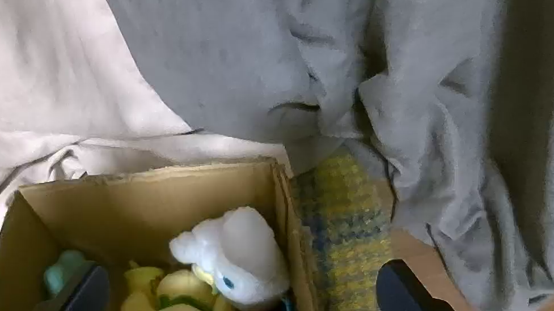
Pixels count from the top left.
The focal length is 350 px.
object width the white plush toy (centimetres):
9
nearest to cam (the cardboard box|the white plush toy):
white plush toy
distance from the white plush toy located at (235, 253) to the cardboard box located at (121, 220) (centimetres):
13
